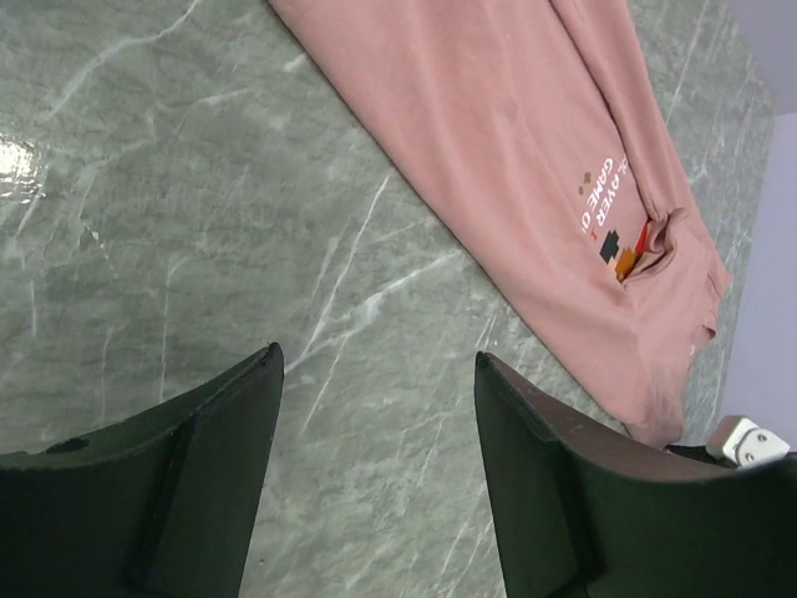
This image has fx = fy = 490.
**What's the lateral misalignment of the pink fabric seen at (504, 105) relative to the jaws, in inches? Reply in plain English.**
With respect to the gripper tips, the lateral displacement of the pink fabric seen at (504, 105) is 3.0 in right.

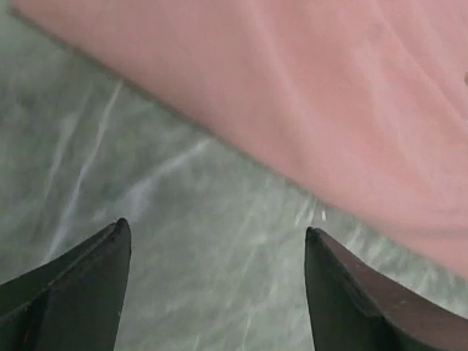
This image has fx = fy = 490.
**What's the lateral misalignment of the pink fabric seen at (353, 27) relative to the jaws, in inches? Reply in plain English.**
With respect to the gripper tips, the lateral displacement of the pink fabric seen at (353, 27) is 2.6 in right.

